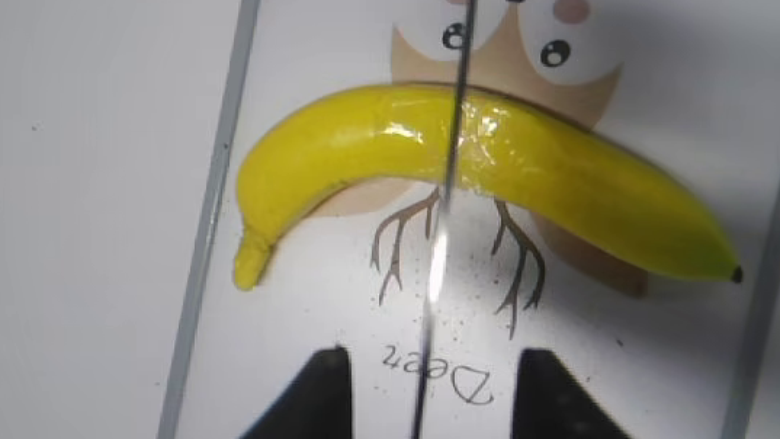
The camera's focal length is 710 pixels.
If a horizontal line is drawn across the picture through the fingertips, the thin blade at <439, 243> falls above it.
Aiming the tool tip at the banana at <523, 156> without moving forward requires 33 millimetres right and 4 millimetres up.
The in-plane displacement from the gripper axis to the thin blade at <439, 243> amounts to 6 millimetres right and 37 millimetres down.
